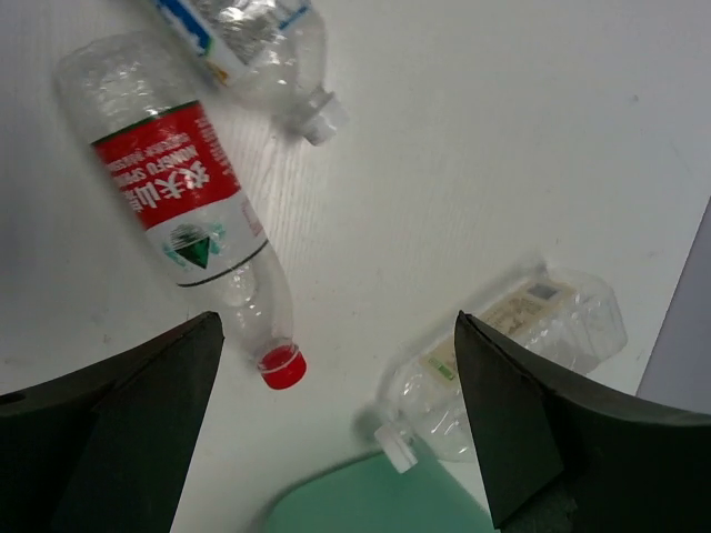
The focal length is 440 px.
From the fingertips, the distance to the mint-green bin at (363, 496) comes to 26 centimetres.
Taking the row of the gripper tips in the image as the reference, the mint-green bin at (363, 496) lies below it.
